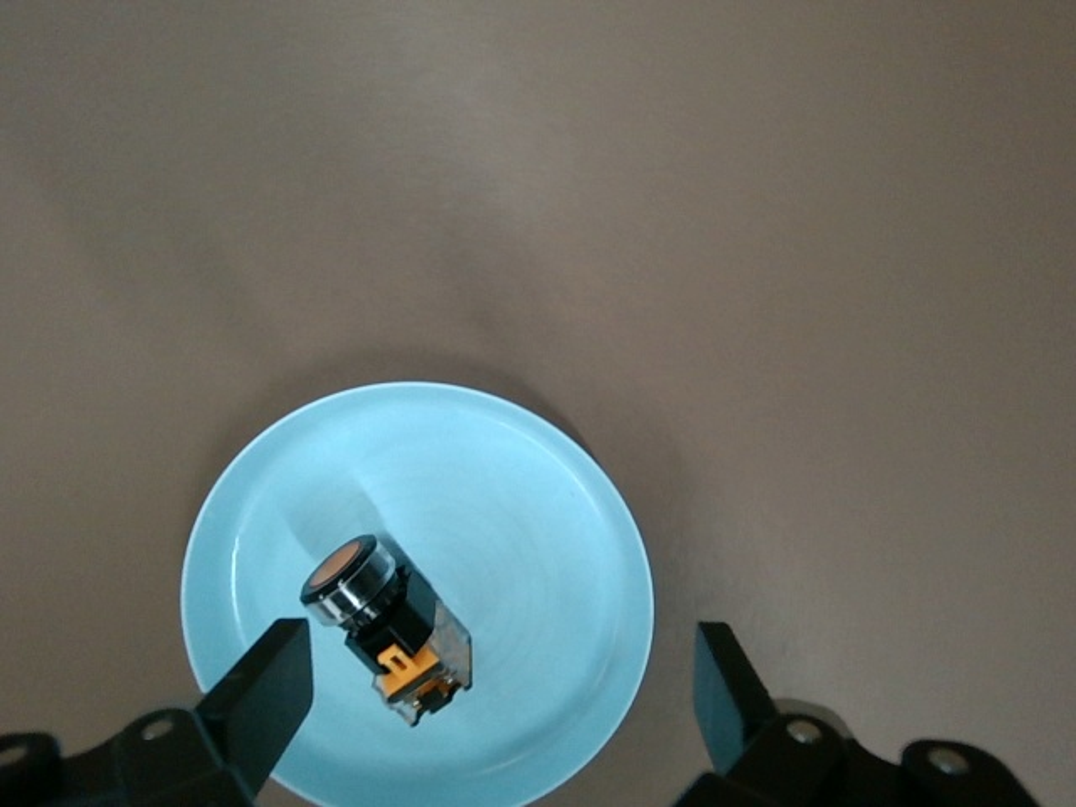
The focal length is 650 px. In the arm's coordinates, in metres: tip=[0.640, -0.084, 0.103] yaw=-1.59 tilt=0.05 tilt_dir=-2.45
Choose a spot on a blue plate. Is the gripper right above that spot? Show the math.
Blue plate: pixel (506, 513)
Spot straight below the gripper: (509, 530)
Gap right in the picture ≈ -0.001 m
Gap up in the picture ≈ 0.007 m
Picture right, in the arm's axes = (cos(yaw), sin(yaw)) = (cos(-1.59), sin(-1.59)) = (-0.019, -1.000)
Picture up, in the arm's axes = (-sin(yaw), cos(yaw)) = (1.000, -0.019)
Move = gap right · picture right + gap up · picture up = -0.001 · (-0.019, -1.000) + 0.007 · (1.000, -0.019) = (0.007, 0.001) m
Goal = tip + move = (0.640, -0.084) + (0.007, 0.001) = (0.647, -0.083) m
Length of the move = √(0.007² + 0.001²) = 0.007 m
Lined up (within 0.02 m)? 0.007 < 0.02, so yes
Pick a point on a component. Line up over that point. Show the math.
Component: pixel (363, 589)
Spot straight below the gripper: (509, 530)
Gap right in the picture ≈ -0.053 m
Gap up in the picture ≈ -0.010 m
Picture right, in the arm's axes = (cos(yaw), sin(yaw)) = (cos(-1.59), sin(-1.59)) = (-0.019, -1.000)
Picture up, in the arm's axes = (-sin(yaw), cos(yaw)) = (1.000, -0.019)
Move = gap right · picture right + gap up · picture up = -0.053 · (-0.019, -1.000) + (-0.010) · (1.000, -0.019) = (-0.009, 0.053) m
Goal = tip + move = (0.640, -0.084) + (-0.009, 0.053) = (0.631, -0.031) m
Length of the move = √((-0.009)² + 0.053²) = 0.054 m
Lined up already (within 0.02 m)? 0.054 ≥ 0.02, so no
